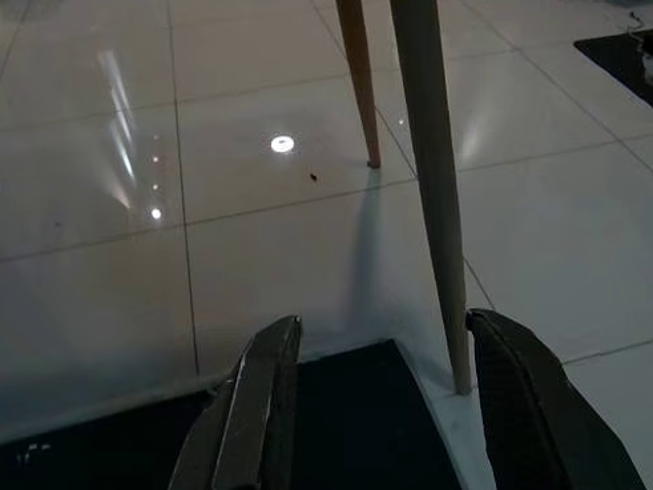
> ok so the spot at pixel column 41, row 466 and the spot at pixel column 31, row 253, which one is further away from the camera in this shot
The spot at pixel column 31, row 253
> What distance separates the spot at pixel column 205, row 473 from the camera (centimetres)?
7.0 centimetres
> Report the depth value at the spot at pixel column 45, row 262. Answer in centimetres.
115.6 centimetres
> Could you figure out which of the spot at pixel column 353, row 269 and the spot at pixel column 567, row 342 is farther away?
The spot at pixel column 353, row 269
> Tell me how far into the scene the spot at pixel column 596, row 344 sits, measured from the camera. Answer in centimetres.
94.5 centimetres
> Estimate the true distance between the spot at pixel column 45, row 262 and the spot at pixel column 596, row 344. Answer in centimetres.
108.9 centimetres
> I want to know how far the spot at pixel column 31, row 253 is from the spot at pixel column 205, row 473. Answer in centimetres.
126.4 centimetres
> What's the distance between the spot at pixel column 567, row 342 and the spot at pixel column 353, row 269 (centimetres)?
41.9 centimetres
